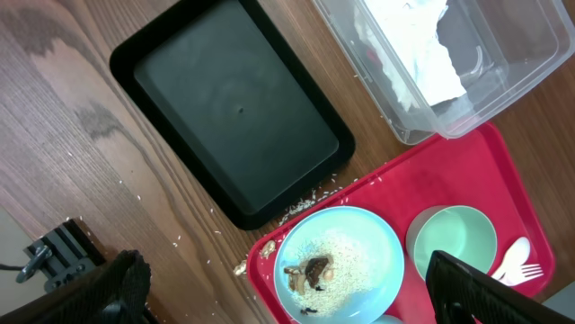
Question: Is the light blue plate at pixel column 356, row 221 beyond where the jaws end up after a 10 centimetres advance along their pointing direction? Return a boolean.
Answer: True

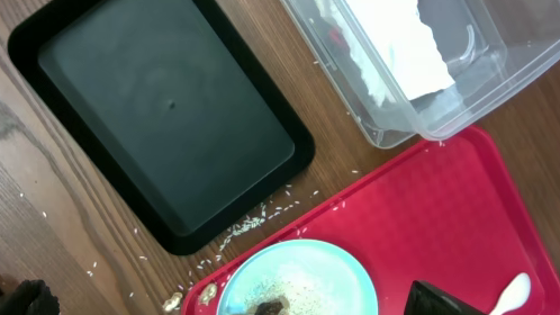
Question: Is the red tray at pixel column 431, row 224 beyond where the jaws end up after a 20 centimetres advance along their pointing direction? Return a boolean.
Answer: True

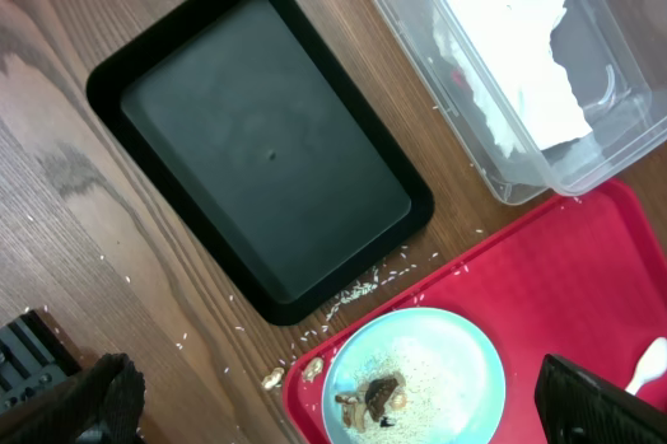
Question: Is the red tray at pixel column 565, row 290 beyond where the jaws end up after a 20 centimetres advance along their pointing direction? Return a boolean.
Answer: True

